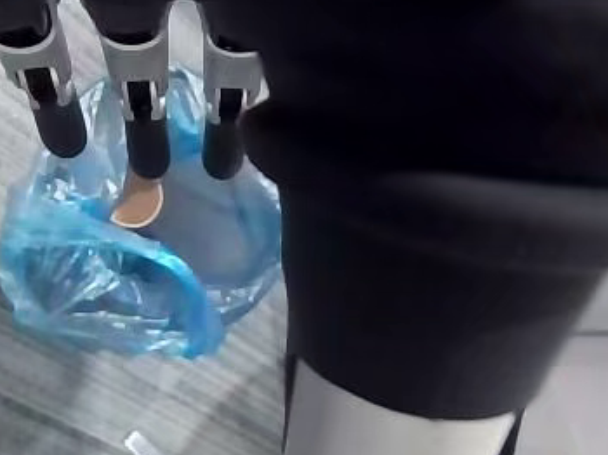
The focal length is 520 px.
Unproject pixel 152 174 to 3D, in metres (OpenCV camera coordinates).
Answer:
(-0.056, -0.019, 0.189)

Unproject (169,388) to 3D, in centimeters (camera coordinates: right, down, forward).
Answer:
(-17.0, 20.2, 63.9)

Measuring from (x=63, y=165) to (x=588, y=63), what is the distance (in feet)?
1.180

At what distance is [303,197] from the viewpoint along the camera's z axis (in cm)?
6.7

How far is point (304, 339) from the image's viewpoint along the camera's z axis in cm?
7.9

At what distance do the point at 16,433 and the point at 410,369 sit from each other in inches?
23.42

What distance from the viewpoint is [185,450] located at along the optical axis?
0.640 metres

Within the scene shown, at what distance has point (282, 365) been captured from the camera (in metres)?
0.746

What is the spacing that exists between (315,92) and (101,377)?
0.613 m

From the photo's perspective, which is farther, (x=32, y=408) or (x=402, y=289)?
(x=32, y=408)

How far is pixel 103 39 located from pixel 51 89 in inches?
1.06

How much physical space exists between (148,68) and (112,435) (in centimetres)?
56.6

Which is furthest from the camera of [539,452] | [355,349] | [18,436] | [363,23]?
[539,452]

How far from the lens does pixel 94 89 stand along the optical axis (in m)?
0.386

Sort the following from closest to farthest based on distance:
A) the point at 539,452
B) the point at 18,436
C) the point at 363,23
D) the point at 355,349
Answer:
the point at 363,23 → the point at 355,349 → the point at 18,436 → the point at 539,452

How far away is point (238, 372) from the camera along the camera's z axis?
701 mm

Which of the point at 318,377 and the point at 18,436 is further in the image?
the point at 18,436

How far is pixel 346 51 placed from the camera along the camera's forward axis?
55 millimetres

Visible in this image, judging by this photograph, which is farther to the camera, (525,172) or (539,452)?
(539,452)

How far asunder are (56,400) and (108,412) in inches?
2.45

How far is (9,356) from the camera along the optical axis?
0.533 metres

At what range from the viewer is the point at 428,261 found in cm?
6.4

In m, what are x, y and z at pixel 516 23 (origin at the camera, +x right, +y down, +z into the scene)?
(0.018, -0.018, 0.049)
